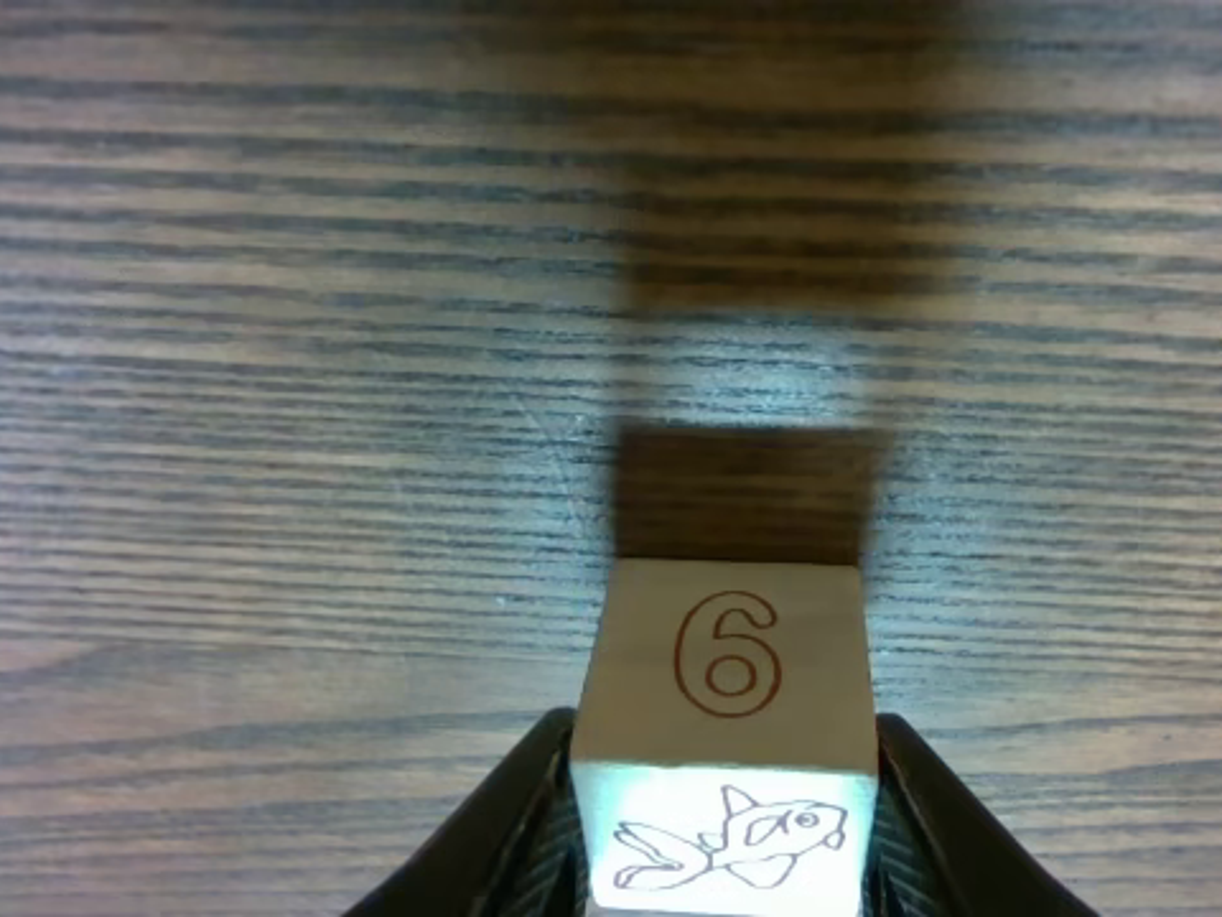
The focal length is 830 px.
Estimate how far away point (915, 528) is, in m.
0.099
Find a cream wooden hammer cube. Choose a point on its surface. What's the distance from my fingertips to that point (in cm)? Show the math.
Where the fingertips would meet: pixel (721, 758), depth ≈ 9.5 cm
Cream wooden hammer cube: pixel (726, 729), depth ≈ 8.2 cm
Forward = object depth − fingertip depth = 8.2 − 9.5 = -1.3 cm
Right of the fingertips ≈ 0.1 cm
Down from the fingertips ≈ -0.8 cm
Distance = √(forward² + right² + down²) = √((-1.3)² + 0.1² + (-0.8)²) = 1.5 cm
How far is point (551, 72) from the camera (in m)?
0.072
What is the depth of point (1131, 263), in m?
0.080
